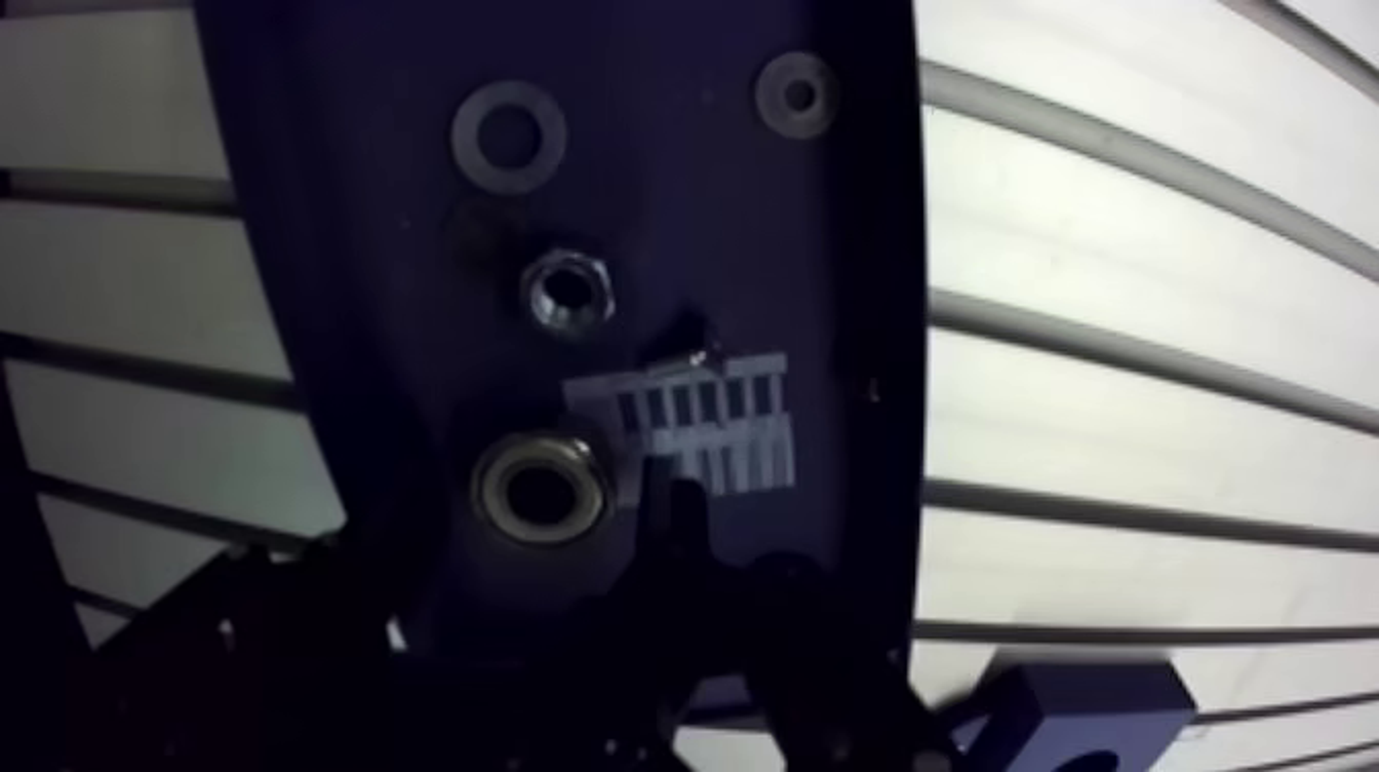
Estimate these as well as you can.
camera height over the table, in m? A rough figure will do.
0.16 meters.

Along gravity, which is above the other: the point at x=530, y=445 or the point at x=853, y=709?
The point at x=853, y=709.

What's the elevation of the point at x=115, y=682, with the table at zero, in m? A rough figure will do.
0.10 meters.

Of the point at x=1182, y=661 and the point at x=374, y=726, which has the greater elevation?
The point at x=374, y=726.

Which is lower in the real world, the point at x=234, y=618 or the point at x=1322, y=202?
The point at x=1322, y=202.

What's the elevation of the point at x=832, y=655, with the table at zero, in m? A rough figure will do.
0.09 meters.

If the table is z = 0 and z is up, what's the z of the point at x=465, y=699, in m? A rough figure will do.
0.10 meters.

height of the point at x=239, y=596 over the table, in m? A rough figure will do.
0.08 meters.

